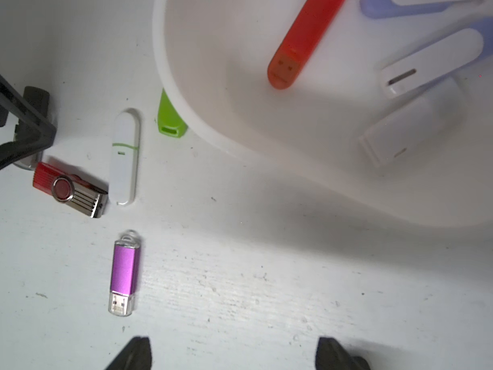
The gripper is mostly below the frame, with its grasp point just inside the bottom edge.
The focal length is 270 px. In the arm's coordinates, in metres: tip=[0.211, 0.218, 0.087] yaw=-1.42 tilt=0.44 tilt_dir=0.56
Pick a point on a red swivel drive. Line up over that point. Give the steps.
Red swivel drive: pixel (323, 3)
Spot straight below the gripper: (248, 276)
Offset right in the picture ≈ 0.040 m
Offset up in the picture ≈ 0.148 m
Picture right, in the arm's axes = (cos(yaw), sin(yaw)) = (cos(-1.42), sin(-1.42)) = (0.150, -0.989)
Picture up, in the arm's axes = (-sin(yaw), cos(yaw)) = (0.989, 0.150)
Move = offset right × picture right + offset up × picture up = 0.040 × (0.150, -0.989) + 0.148 × (0.989, 0.150) = (0.152, -0.017) m
New position = tip + move = (0.211, 0.218) + (0.152, -0.017) = (0.363, 0.201) m
Distance to move = √(0.152² + (-0.017)²) = 0.153 m
Lined up before the move (within 0.02 m)? 0.153 ≥ 0.02, so no
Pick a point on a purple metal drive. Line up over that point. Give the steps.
Purple metal drive: pixel (127, 245)
Spot straight below the gripper: (248, 276)
Offset right in the picture ≈ -0.083 m
Offset up in the picture ≈ 0.015 m
Picture right, in the arm's axes = (cos(yaw), sin(yaw)) = (cos(-1.42), sin(-1.42)) = (0.150, -0.989)
Picture up, in the arm's axes = (-sin(yaw), cos(yaw)) = (0.989, 0.150)
Move = offset right × picture right + offset up × picture up = -0.083 × (0.150, -0.989) + 0.015 × (0.989, 0.150) = (0.002, 0.084) m
New position = tip + move = (0.211, 0.218) + (0.002, 0.084) = (0.213, 0.302) m
Distance to move = √(0.002² + 0.084²) = 0.084 m
Lined up before the move (within 0.02 m)? 0.084 ≥ 0.02, so no
